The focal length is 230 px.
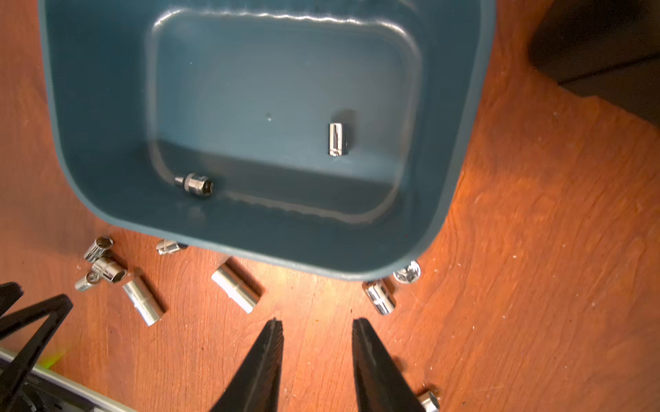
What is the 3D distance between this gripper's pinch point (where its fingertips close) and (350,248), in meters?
0.063

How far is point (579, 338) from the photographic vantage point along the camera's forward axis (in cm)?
17.9

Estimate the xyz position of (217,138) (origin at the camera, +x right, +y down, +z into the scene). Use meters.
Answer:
(-0.087, -0.051, 0.193)

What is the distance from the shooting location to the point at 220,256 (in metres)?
0.222

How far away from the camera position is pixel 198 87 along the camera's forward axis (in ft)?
0.611

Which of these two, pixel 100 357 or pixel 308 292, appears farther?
pixel 100 357

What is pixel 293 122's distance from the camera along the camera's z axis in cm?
18.0

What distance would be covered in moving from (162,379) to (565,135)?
43.6 centimetres

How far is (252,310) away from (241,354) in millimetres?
53

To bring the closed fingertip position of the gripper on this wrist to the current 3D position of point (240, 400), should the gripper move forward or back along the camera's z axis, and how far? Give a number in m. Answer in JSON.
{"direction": "back", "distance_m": 0.040}

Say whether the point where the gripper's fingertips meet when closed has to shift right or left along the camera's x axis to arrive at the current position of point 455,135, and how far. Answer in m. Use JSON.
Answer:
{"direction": "right", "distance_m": 0.062}

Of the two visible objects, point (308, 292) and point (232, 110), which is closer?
point (232, 110)

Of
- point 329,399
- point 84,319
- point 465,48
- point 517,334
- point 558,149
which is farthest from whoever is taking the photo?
point 84,319

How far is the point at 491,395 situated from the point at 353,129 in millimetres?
243

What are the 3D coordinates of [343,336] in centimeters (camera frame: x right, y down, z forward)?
(2.1, 11.5, 21.5)

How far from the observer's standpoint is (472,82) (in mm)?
100

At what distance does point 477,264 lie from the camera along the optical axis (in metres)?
0.180

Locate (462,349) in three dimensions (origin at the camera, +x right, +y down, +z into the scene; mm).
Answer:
(120, 116, 197)

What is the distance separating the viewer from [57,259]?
0.852ft

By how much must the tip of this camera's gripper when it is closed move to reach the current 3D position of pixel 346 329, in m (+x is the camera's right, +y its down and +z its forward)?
(0.022, 0.058, 0.118)

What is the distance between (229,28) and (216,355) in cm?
28.9

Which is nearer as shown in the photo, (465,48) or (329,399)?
(465,48)

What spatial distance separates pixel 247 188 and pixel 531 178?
214mm

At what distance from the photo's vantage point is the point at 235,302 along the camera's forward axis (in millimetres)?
230

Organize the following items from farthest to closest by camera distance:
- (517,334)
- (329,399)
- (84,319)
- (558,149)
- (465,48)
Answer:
(84,319), (329,399), (517,334), (558,149), (465,48)

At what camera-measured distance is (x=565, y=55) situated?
12.1cm

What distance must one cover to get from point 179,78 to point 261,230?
0.446 ft
